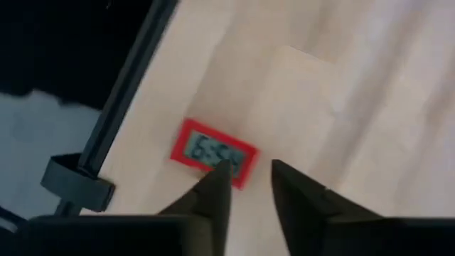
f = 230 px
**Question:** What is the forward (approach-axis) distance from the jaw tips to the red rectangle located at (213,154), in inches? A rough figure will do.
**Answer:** 2 inches.

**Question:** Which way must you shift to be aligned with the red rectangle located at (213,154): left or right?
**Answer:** Left.

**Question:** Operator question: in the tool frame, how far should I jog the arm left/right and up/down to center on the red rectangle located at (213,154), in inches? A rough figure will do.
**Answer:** 1 inch left, then 1 inch down.

